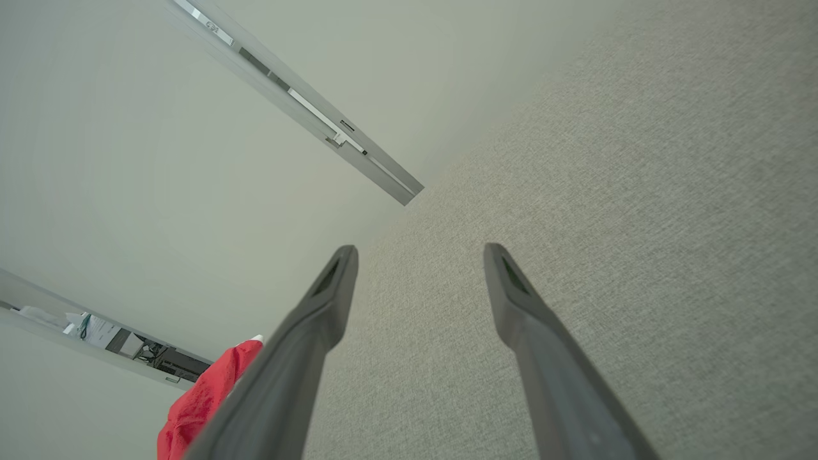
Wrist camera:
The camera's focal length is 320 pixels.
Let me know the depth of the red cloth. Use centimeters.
About 45.6 centimetres
